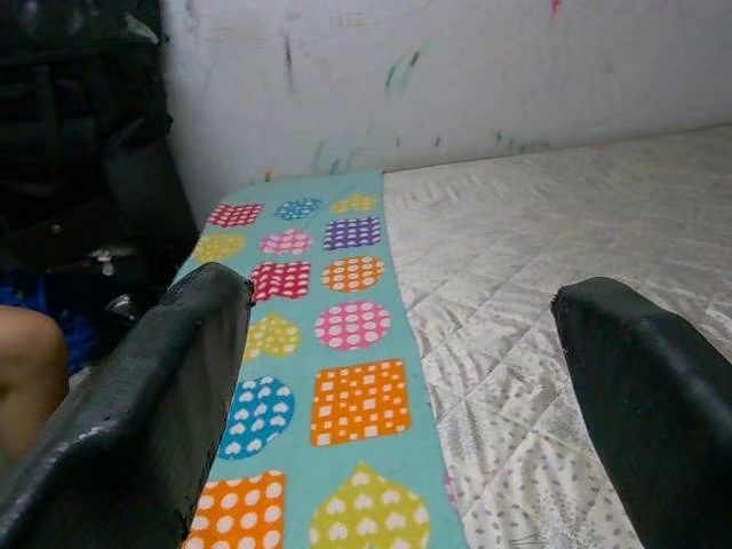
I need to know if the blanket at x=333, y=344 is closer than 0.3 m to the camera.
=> no
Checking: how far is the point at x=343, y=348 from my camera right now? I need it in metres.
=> 0.749 m
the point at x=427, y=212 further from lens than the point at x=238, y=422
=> yes
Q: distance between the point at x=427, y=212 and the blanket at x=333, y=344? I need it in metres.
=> 0.500 m
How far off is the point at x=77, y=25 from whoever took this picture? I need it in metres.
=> 1.154 m
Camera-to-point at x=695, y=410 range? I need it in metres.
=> 0.063 m
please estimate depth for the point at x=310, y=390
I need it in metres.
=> 0.680 m
